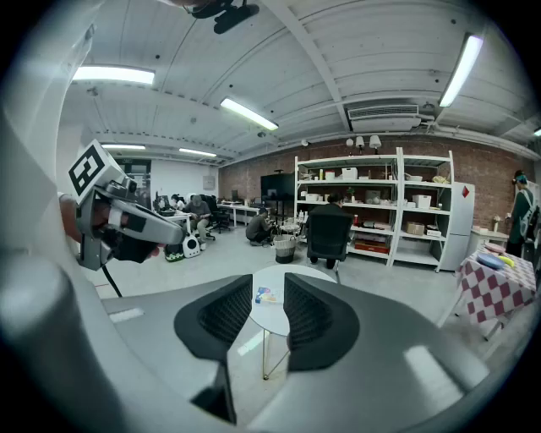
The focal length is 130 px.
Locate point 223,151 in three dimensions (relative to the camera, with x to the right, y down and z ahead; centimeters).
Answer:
(-159.2, -213.6, 410.2)

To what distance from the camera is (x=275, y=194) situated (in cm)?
321.1

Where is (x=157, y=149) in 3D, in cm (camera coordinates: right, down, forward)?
(-349.3, -199.1, 300.7)

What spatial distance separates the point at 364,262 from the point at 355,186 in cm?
149.5

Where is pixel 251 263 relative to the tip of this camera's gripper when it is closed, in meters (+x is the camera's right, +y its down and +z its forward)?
(-0.281, 0.782, 1.901)

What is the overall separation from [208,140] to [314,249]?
4037mm

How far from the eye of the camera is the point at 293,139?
3.123m

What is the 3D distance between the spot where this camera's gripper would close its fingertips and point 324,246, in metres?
1.516

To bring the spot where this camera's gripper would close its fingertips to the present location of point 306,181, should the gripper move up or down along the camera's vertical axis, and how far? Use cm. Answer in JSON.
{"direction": "up", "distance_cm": 69.4}

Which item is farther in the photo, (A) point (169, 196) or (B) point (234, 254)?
(A) point (169, 196)

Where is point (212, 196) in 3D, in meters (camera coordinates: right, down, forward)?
(-1.876, -0.534, 4.033)

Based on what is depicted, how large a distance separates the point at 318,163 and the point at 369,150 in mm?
1134

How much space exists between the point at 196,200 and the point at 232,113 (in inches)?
78.26

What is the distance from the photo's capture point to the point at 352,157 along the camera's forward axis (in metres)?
1.883

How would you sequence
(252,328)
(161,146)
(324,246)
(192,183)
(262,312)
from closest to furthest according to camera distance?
(262,312), (252,328), (324,246), (161,146), (192,183)

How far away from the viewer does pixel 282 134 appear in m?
3.093

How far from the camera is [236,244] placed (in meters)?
2.757

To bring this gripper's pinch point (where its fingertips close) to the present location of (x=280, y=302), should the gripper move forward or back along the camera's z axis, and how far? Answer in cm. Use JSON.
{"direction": "forward", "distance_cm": 35.7}

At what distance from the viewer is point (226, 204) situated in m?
4.653

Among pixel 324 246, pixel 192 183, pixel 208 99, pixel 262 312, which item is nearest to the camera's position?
pixel 262 312

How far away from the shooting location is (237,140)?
3427 mm

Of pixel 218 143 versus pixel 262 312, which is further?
pixel 218 143

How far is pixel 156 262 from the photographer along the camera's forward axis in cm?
169.7

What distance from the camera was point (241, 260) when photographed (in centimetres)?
206.8

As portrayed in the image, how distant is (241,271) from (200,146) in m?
3.879

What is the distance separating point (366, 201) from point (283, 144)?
8.333 feet

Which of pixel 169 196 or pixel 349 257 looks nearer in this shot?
pixel 349 257
